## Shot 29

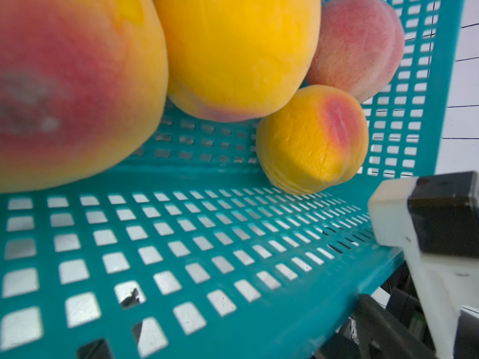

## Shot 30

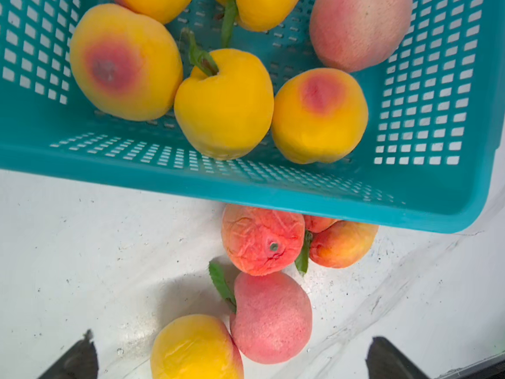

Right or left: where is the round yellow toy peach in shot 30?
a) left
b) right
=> a) left
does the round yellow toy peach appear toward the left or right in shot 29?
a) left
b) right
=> b) right
